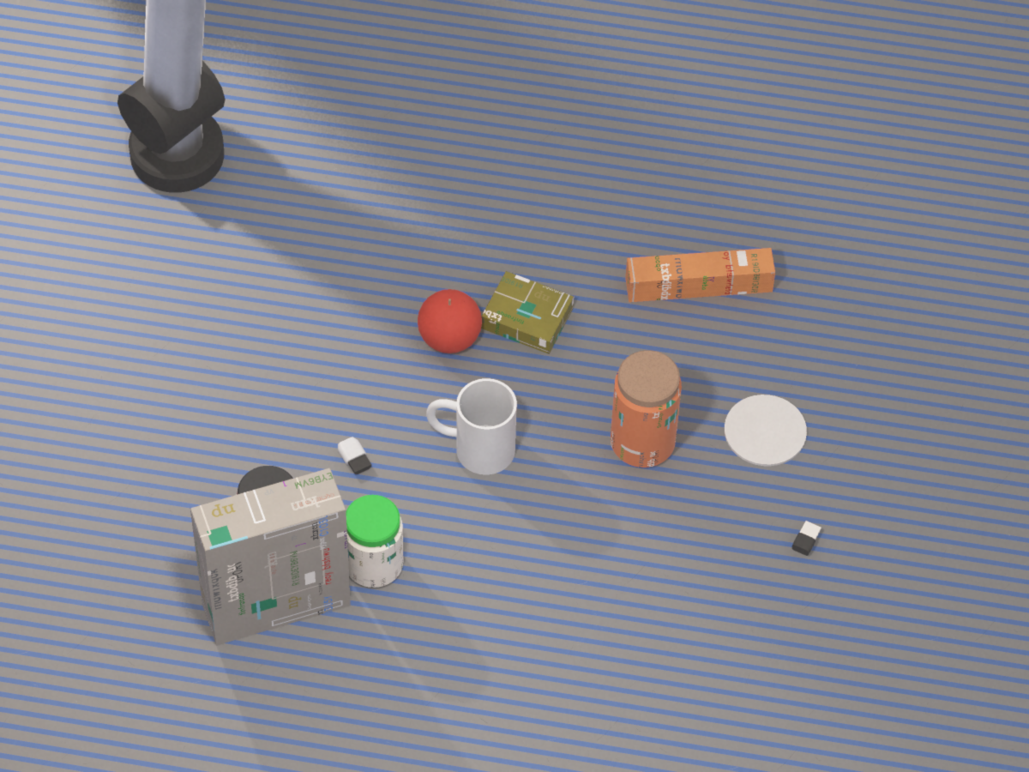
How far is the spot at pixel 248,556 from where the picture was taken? 3.6 m
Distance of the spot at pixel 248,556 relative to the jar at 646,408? 0.5 m
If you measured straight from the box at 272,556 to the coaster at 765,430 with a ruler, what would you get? 0.6 m
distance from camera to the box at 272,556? 3.6 m
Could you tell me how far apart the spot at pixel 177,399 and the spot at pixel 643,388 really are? 0.6 m
